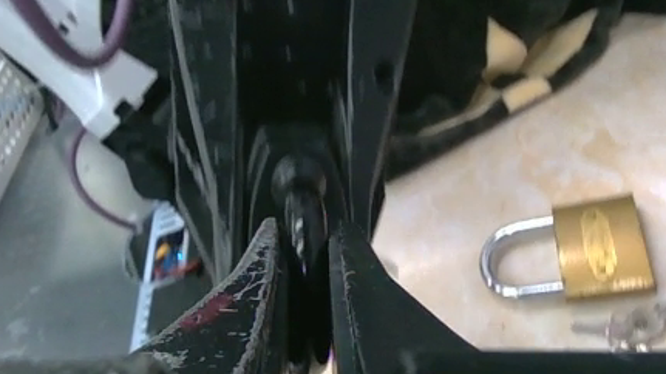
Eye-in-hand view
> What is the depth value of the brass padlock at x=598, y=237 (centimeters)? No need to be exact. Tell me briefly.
The brass padlock at x=598, y=237 is at a depth of 40 cm.
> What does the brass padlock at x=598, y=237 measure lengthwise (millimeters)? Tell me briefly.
The estimate for the length of the brass padlock at x=598, y=237 is 99 mm.
